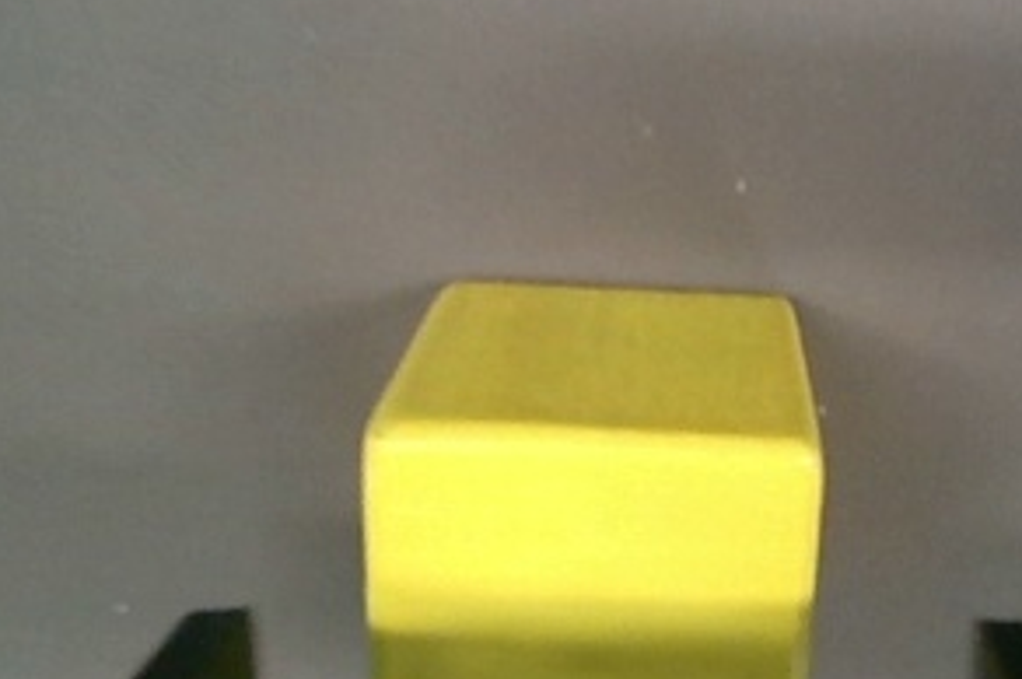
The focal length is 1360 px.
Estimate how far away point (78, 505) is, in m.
0.20
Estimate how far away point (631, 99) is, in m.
0.18
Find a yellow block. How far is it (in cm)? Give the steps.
Location: (593, 463)
Edge pixels: (369, 545), (813, 558)
Apparent size = √((813 - 369)² + (558 - 545)²) = 444 px
Physical size ≈ 4.7 cm
Depth = focal length × physical size / apparent size = 1360 × 4.7 / 444 = 14.4 cm
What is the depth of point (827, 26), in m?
0.18
